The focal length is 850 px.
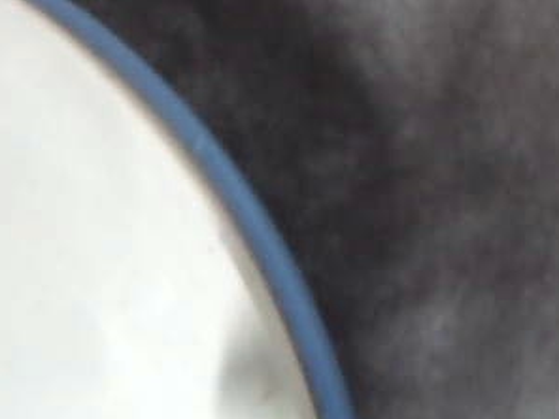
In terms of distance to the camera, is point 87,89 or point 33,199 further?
point 33,199

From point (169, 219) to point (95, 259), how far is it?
20 millimetres

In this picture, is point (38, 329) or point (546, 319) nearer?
point (546, 319)

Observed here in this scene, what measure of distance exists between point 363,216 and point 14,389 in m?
0.074

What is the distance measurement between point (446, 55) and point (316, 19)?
0.022 m

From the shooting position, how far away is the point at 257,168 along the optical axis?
144mm

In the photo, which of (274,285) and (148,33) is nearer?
(274,285)

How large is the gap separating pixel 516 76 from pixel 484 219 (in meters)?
0.021

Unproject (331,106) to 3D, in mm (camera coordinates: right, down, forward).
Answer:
(8, -16, 139)

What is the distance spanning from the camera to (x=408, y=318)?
0.134 meters

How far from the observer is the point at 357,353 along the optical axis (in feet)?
0.447

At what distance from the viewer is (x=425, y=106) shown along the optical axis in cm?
13.2

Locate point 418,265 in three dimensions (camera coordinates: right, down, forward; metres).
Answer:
(0.022, 0.009, 0.133)

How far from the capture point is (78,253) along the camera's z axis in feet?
0.484

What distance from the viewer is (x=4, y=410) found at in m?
0.162

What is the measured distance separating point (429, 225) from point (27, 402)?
0.268ft

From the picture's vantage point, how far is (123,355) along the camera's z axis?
0.147 meters

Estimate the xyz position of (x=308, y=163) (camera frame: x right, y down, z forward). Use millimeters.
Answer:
(5, -8, 141)

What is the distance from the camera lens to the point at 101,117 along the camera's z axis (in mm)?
131

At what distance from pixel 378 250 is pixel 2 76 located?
0.065 m

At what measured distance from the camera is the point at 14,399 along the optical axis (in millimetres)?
161
